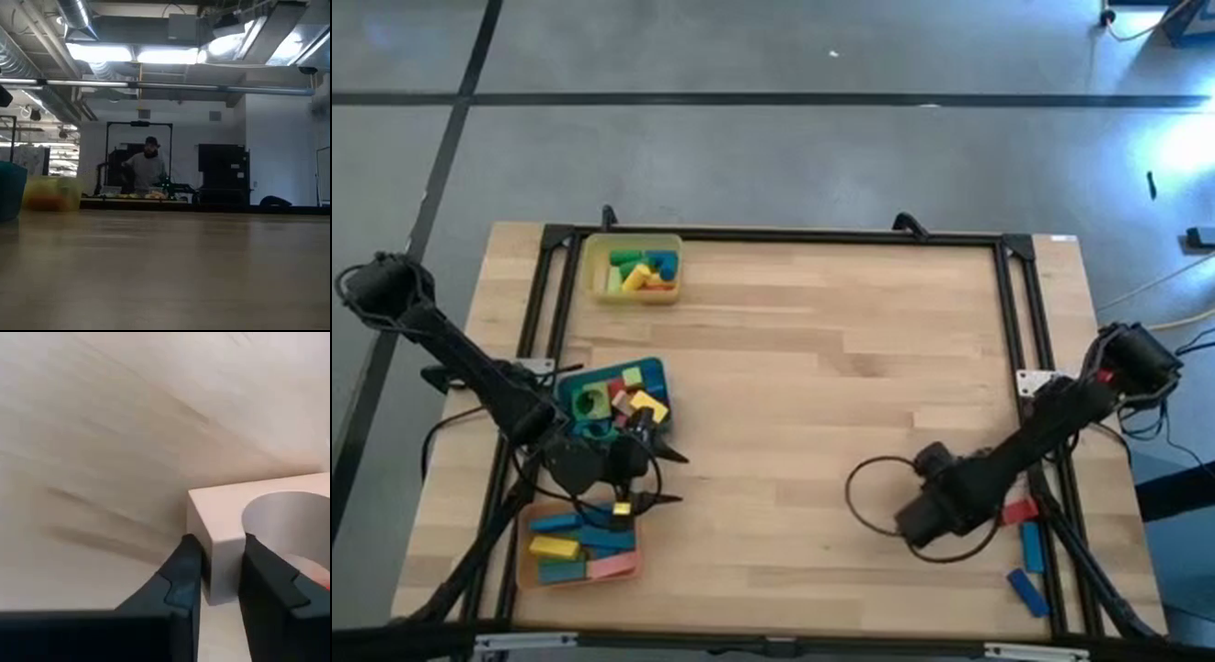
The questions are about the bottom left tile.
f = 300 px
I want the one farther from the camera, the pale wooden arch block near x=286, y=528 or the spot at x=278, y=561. the pale wooden arch block near x=286, y=528
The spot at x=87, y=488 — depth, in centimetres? 11.0 centimetres
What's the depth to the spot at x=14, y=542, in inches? 4.6 inches
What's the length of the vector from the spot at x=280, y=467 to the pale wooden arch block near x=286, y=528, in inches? 1.0 inches
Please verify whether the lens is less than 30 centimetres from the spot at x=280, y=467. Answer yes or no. yes
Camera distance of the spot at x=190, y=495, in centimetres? 10.7 centimetres
